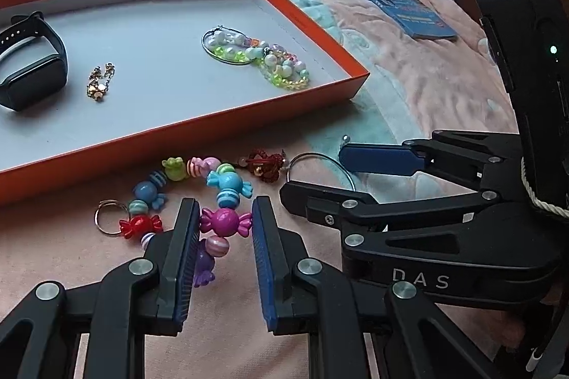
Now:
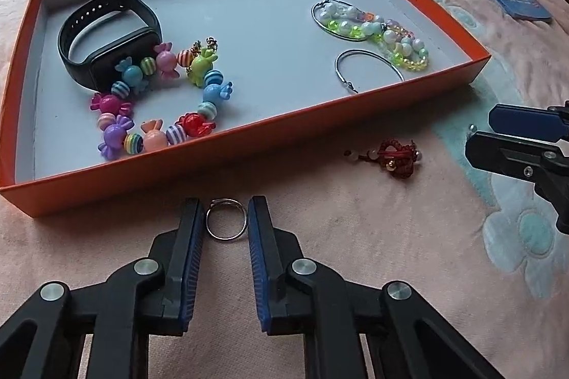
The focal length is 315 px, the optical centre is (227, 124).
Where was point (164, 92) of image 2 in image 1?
[70, 110]
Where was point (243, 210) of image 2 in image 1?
[126, 209]
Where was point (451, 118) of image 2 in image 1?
[326, 130]
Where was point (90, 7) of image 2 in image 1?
[9, 33]
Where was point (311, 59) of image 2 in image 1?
[195, 81]
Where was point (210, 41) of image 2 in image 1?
[109, 67]
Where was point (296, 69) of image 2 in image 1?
[181, 90]
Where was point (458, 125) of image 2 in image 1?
[333, 136]
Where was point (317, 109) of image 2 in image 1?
[186, 123]
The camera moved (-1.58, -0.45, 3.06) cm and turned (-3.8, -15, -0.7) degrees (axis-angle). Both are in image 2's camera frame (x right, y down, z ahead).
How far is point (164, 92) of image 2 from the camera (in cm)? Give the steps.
Match in image 1: (70, 110)
Lens distortion: too large to triangulate
Estimated depth ≈ 16.8 cm
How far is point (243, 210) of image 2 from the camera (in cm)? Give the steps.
Match in image 1: (126, 209)
Lens distortion: too large to triangulate
Estimated depth ≈ 12.7 cm
